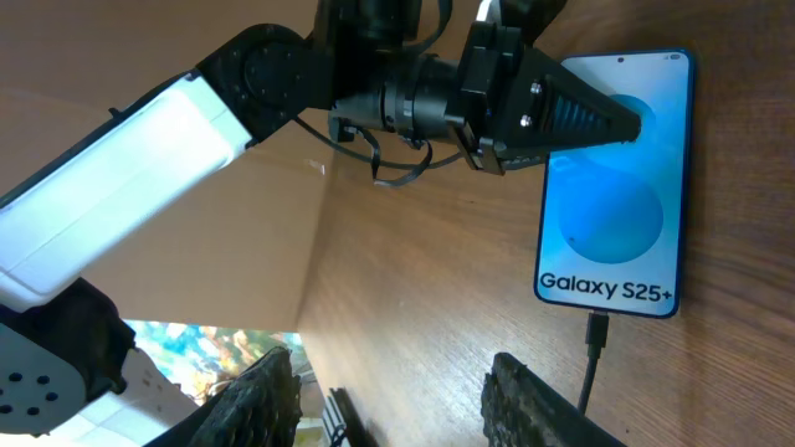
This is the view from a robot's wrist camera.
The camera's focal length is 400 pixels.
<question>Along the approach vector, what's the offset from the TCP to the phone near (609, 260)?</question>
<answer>About 14.4 centimeters.</answer>
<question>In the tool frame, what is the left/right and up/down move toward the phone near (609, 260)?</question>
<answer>Right: 13.1 centimeters, down: 5.2 centimeters.</answer>
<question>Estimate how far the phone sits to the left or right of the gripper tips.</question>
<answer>Right: 13.1 centimeters.</answer>
